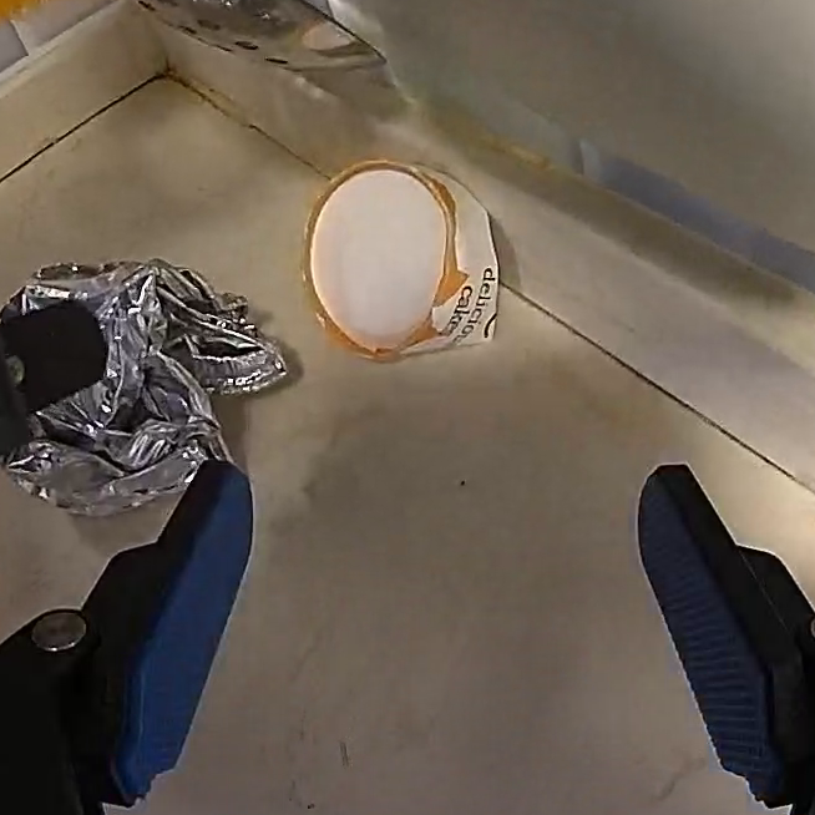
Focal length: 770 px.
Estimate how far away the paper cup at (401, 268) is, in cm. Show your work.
Actual span: about 4.8 cm
Edges: (397, 163), (406, 356)
Apparent span = sqrt((406 - 397)^2 + (356 - 163)^2) = 193 px
Depth = focal length * actual span / apparent span = 770 * 4.8 / 193 = 19.2 cm
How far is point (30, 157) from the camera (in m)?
0.318
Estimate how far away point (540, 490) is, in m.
0.165
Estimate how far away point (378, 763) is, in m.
0.127
